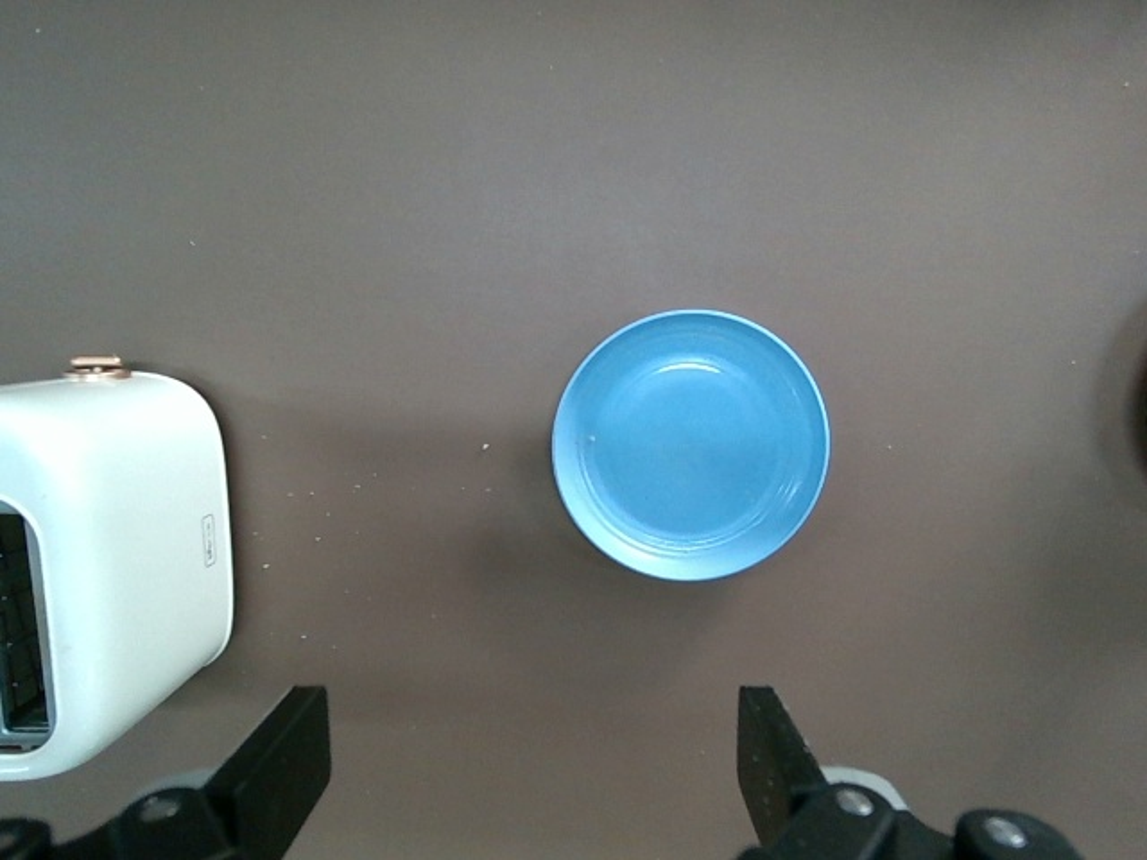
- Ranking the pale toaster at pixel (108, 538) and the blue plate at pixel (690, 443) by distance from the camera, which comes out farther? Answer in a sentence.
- That's the blue plate.
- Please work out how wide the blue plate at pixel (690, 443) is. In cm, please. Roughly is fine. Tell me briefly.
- Something like 20 centimetres.
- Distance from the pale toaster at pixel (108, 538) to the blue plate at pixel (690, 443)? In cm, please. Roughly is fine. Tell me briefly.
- About 37 centimetres.
